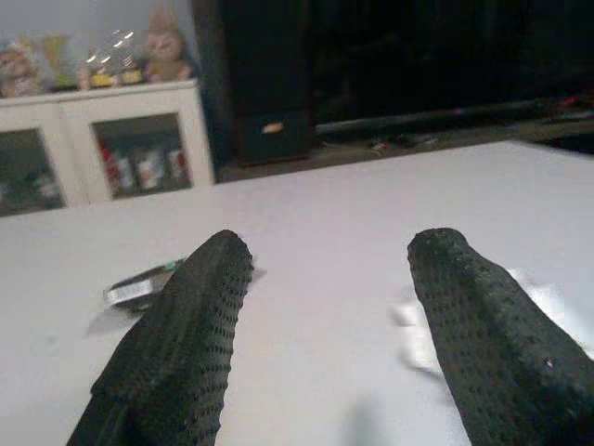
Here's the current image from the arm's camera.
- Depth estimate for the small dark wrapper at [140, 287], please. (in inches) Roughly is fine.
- 13 in
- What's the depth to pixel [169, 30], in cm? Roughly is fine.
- 123 cm
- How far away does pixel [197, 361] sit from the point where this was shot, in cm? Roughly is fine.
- 7 cm
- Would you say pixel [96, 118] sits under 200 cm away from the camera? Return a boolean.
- True
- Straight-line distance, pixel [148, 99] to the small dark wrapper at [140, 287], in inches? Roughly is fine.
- 34 in
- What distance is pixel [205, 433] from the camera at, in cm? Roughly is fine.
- 7 cm
